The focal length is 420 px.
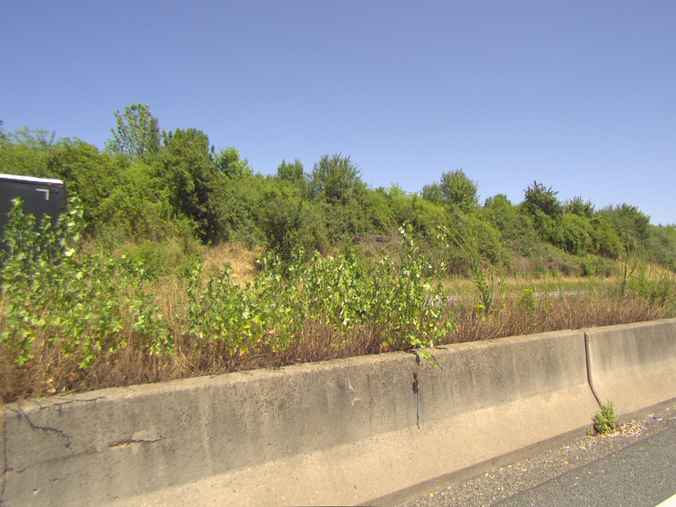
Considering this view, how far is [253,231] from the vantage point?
94.3ft

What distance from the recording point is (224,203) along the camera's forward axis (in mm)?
28283

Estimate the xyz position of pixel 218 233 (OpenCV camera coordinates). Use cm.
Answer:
(-814, -129, 2818)

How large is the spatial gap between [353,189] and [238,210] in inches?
442

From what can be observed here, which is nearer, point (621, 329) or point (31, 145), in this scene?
point (621, 329)

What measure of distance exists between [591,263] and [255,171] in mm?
35578

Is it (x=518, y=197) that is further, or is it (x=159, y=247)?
(x=518, y=197)

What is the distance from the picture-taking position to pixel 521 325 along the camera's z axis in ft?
12.2

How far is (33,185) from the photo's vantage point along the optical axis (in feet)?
37.1

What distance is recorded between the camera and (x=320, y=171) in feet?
112

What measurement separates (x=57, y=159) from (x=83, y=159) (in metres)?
1.39

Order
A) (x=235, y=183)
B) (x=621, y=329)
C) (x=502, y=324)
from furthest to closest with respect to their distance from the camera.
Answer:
(x=235, y=183) → (x=621, y=329) → (x=502, y=324)

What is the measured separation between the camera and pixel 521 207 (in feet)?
153

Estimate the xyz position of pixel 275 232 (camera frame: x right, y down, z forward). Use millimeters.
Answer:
(-4069, -1336, 26861)

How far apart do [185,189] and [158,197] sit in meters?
1.71

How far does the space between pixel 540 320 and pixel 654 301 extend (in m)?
2.77

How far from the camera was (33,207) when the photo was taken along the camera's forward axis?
37.0ft

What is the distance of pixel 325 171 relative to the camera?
3469 centimetres

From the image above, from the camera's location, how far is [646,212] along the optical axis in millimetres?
56747

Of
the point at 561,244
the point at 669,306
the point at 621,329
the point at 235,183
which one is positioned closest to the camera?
the point at 621,329

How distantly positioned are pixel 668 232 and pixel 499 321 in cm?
7704

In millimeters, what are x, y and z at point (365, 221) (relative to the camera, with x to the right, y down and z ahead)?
(2207, -2448, 33288)
